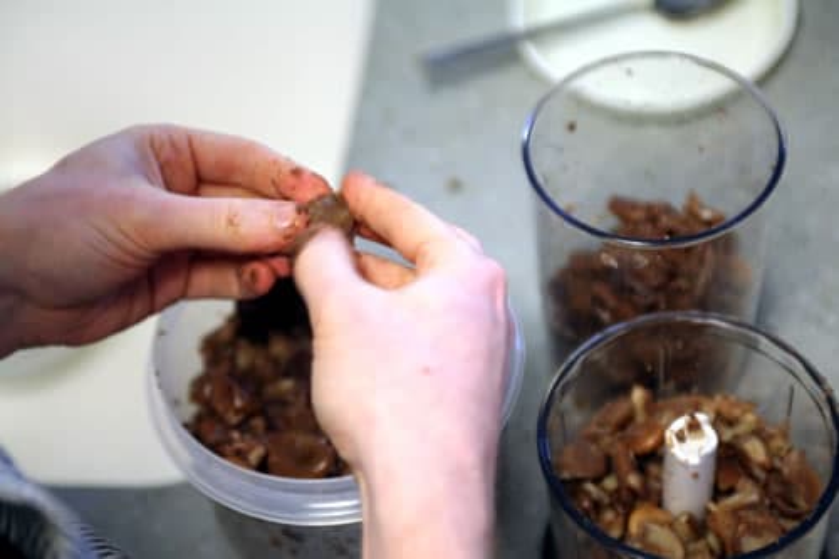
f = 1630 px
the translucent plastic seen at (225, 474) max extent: 145 mm.
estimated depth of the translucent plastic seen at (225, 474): 665 mm.
